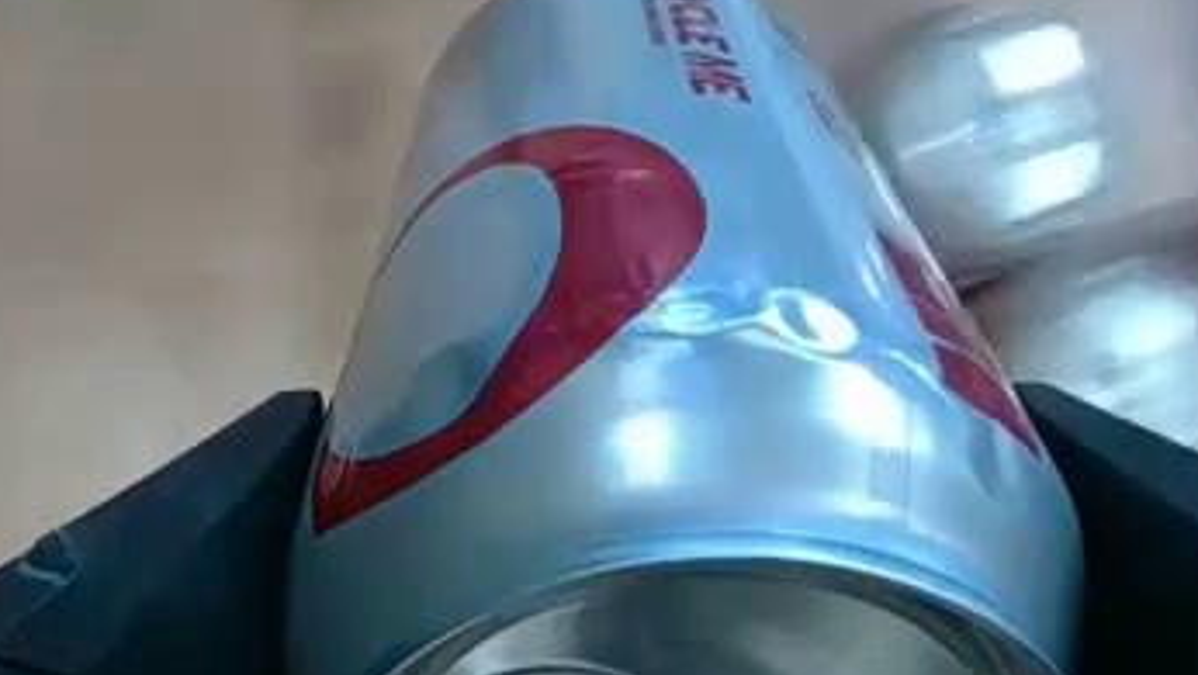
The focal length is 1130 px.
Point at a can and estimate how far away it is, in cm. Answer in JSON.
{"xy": [680, 631], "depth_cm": 7.8}
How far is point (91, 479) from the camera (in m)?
0.33
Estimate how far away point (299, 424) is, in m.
0.10
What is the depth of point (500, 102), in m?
0.12
